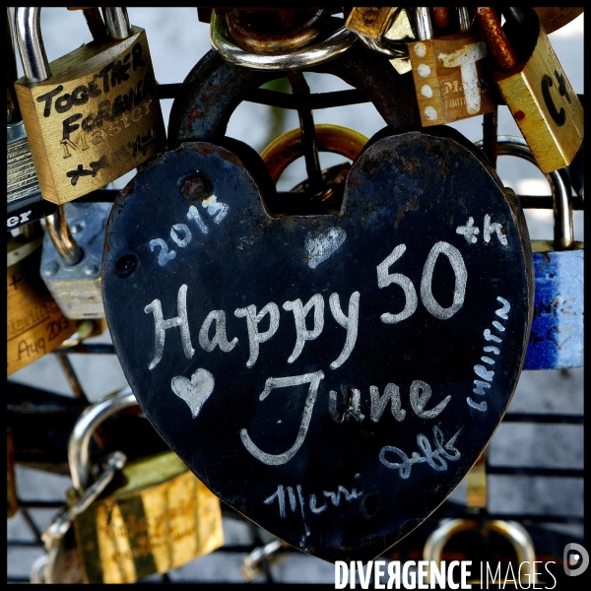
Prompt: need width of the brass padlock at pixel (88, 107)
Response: approx. 1.5 in

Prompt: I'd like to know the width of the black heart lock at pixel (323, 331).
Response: approx. 4.5 in

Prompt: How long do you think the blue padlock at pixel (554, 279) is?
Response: approx. 2.9 in

